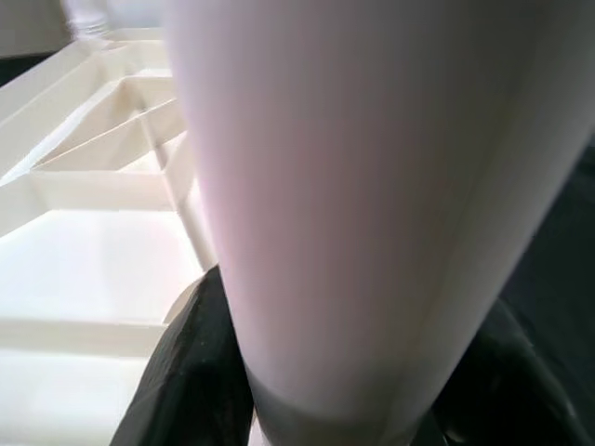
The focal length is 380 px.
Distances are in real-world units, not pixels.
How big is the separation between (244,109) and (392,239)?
2.5 centimetres

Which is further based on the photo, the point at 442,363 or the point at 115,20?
the point at 115,20

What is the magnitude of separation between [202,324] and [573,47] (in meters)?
0.060

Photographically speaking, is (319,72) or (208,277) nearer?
(319,72)

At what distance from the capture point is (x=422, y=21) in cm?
3.6

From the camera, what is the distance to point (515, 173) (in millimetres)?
46

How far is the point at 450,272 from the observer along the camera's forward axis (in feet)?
0.171

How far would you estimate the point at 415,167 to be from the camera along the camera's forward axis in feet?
0.144

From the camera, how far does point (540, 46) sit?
1.46 inches

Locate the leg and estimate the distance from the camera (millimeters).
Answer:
[353, 204], 46 millimeters

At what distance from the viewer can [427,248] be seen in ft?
0.162

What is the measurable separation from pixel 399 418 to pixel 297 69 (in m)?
0.053

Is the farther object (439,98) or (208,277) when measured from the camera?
(208,277)

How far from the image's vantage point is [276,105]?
42 mm

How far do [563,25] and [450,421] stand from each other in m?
0.058

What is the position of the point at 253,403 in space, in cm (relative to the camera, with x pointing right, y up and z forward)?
(-0.8, -3.2, 6.5)

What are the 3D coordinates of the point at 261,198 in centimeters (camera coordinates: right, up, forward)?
(-0.5, 0.3, 4.9)

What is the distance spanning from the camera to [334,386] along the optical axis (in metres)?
0.054
